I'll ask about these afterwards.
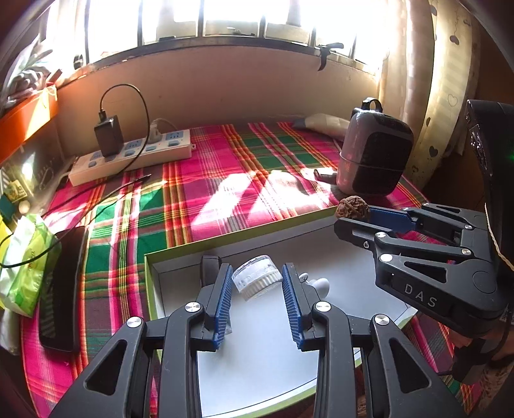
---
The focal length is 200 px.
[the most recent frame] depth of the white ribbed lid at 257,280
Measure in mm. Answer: about 103 mm
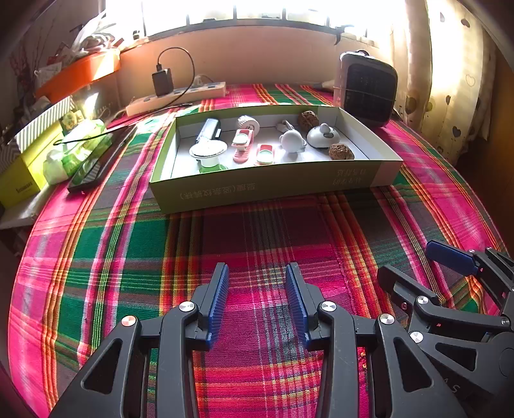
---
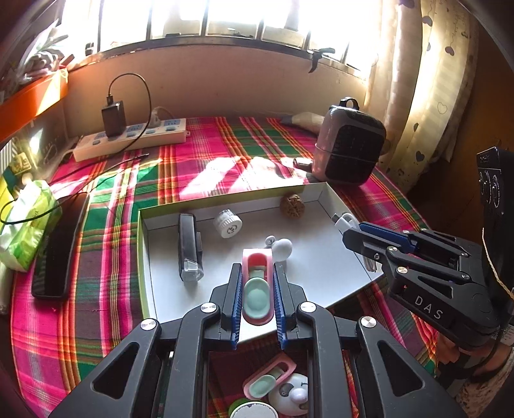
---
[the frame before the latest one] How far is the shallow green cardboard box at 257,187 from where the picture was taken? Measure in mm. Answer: about 154 mm
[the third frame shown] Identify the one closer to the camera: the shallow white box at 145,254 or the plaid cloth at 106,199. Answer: the shallow white box
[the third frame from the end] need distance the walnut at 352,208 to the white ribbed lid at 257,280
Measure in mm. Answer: about 99 mm
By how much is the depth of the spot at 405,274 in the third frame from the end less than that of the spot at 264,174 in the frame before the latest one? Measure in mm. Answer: 73 mm
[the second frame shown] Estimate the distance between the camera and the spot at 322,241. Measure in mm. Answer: about 143 mm
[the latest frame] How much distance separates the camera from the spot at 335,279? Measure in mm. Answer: about 202 mm
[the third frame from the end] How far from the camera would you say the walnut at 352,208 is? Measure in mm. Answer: about 148 mm
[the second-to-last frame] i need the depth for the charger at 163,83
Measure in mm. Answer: about 346 mm
